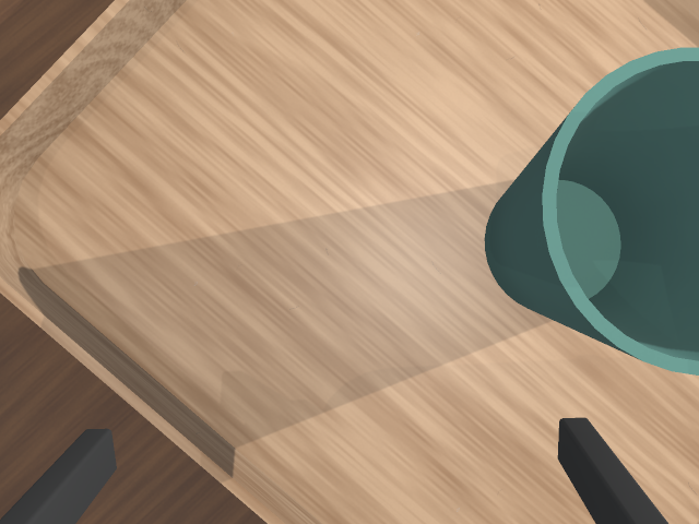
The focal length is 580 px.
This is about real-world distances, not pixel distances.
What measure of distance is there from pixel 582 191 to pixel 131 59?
0.160 meters

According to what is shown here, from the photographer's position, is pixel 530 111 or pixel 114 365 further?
pixel 530 111

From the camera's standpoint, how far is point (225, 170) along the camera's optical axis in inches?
7.71

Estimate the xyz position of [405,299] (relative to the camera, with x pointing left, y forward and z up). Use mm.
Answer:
(-19, 196, -13)

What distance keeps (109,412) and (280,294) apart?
68 mm

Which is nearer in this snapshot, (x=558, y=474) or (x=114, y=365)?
(x=114, y=365)

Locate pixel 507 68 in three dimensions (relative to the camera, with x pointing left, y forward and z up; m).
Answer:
(-0.055, 0.203, 0.068)

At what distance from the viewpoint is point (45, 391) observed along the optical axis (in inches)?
7.53

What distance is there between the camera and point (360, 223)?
0.197 m

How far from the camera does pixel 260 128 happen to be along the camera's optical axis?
0.648ft

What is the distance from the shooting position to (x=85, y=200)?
193 mm

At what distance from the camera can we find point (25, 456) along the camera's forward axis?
0.622 feet

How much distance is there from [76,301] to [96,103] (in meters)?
0.067

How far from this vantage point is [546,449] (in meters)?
0.196

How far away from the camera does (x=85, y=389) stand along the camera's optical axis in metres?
0.192

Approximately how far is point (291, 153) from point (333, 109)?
2.1 centimetres
